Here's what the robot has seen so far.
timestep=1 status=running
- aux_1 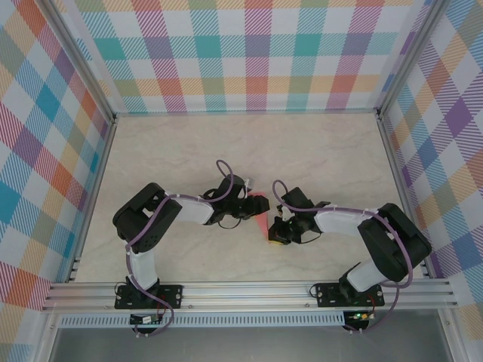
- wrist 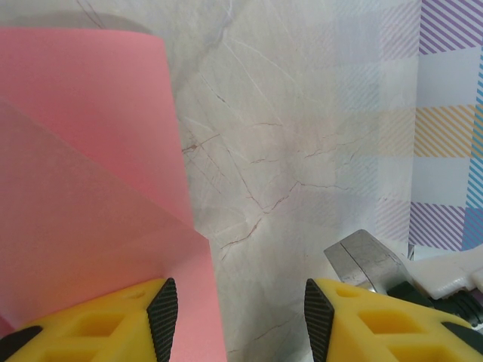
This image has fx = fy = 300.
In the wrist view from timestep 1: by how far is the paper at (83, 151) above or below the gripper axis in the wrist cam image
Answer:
46 mm up
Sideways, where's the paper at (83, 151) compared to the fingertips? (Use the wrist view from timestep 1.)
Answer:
41 mm to the left
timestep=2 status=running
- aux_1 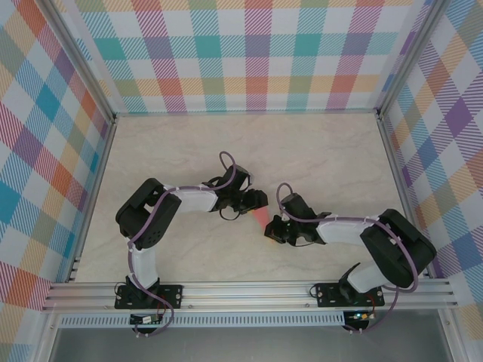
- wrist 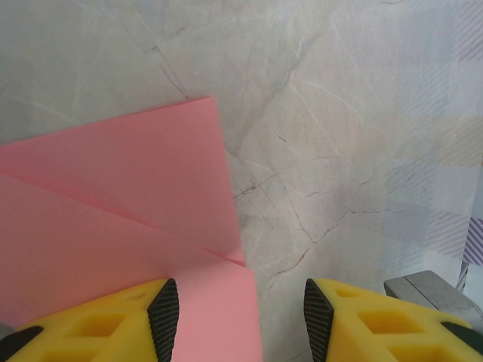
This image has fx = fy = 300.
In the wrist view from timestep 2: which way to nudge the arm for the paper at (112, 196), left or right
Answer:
left
